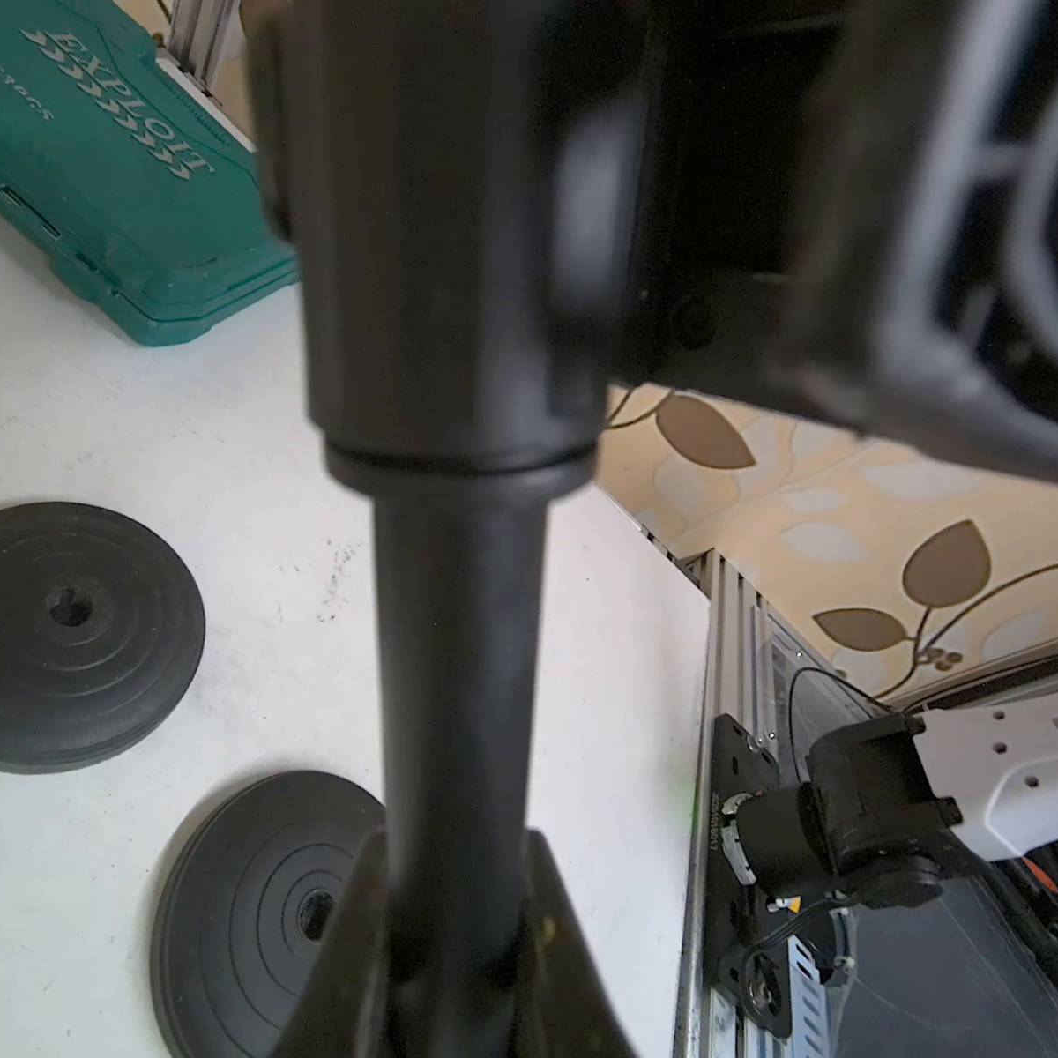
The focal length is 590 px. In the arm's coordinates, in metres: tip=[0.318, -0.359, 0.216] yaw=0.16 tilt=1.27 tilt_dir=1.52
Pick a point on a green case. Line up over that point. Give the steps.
Green case: at (30, 90)
Going straight down, the gripper lands at: (171, 991)
Gap right in the picture: about -0.207 m
Gap up in the picture: about 0.369 m
Picture right, in the arm's axes = (cos(yaw), sin(yaw)) = (cos(0.16), sin(0.16)) = (0.987, 0.159)
Picture up, in the arm's axes = (-sin(yaw), cos(yaw)) = (-0.159, 0.987)
Move = gap right * picture right + gap up * picture up = -0.207 * (0.987, 0.159) + 0.369 * (-0.159, 0.987) = (-0.263, 0.331) m
Target = tip + move = (0.318, -0.359) + (-0.263, 0.331) = (0.055, -0.028) m
Distance to move = sqrt((-0.263)^2 + 0.331^2) = 0.423 m
Already lined up (within 0.02 m)? 0.423 >= 0.02, so no
